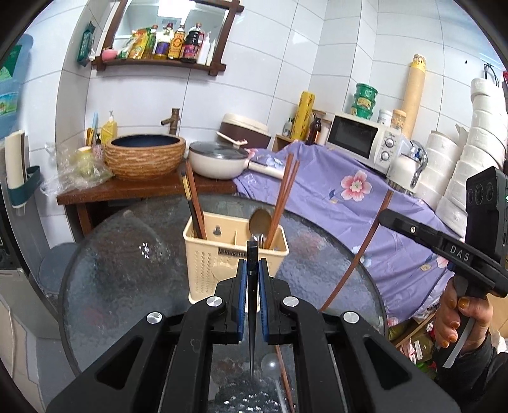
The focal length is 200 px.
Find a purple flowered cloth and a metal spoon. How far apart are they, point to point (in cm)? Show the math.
Purple flowered cloth: pixel (349, 196), depth ~ 85.7 cm
Metal spoon: pixel (259, 223), depth ~ 29.5 cm
Gap across the image ~ 46.2 cm
Depth gap = 85.7 - 29.5 = 56.2 cm
Total distance = sqrt(gap across the image**2 + depth gap**2) = sqrt(46.2**2 + 56.2**2) = 72.8 cm
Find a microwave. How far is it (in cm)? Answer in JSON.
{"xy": [362, 137], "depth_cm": 88.2}
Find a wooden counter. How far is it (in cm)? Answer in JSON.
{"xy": [143, 191], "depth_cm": 64.3}
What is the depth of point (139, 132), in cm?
89.2
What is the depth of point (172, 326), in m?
0.068
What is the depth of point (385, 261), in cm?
64.1
